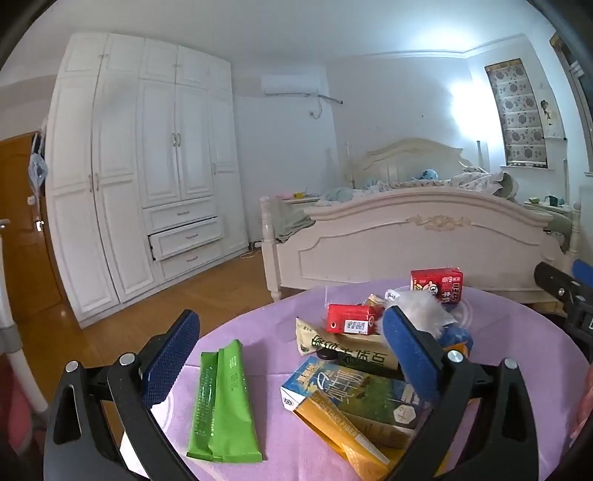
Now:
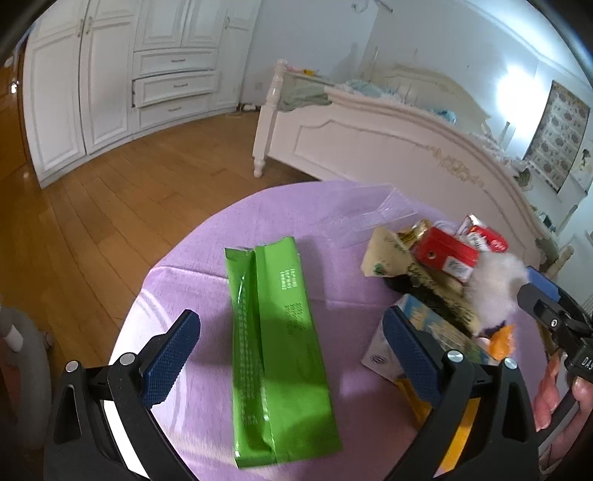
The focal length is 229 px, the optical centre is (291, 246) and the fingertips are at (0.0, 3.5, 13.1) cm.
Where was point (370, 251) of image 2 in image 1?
[297, 337]
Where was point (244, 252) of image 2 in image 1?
[212, 353]
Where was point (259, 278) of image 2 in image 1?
[219, 364]
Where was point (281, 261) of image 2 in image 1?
[230, 354]
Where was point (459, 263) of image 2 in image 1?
[355, 322]
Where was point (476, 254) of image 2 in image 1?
[378, 308]
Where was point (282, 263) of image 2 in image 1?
[231, 355]
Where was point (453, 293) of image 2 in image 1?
[362, 345]
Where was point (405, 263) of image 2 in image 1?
[311, 338]
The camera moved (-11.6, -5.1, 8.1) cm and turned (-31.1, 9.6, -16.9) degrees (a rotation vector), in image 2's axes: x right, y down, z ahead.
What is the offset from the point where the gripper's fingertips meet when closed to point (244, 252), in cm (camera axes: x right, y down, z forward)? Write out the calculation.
Match in image 1: (212, 353)
Lens distortion: too large to triangulate
Depth by eye ≈ 16.3 cm
Right of the camera = (x - centre x) · depth / focal length = (244 - 291) · 16.3 / 229 = -3.3 cm
Down from the camera = (y - centre y) · depth / focal length = (252 - 246) · 16.3 / 229 = 0.4 cm
From the fingertips = (right, down, depth) - fingertips = (-3.3, 0.4, 16.3) - (0.0, 3.5, 13.1) = (-3.3, -3.1, 3.2) cm
Between the fingers? no
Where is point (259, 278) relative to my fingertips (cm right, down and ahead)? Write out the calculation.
Match in image 1: (219, 364)
Lens distortion: too large to triangulate
Depth by eye ≈ 14.8 cm
Right of the camera = (x - centre x) · depth / focal length = (259 - 291) · 14.8 / 229 = -2.1 cm
Down from the camera = (y - centre y) · depth / focal length = (278 - 246) · 14.8 / 229 = 2.1 cm
From the fingertips = (right, down, depth) - fingertips = (-2.1, 2.1, 14.8) - (0.0, 3.5, 13.1) = (-2.1, -1.4, 1.7) cm
Between the fingers? no
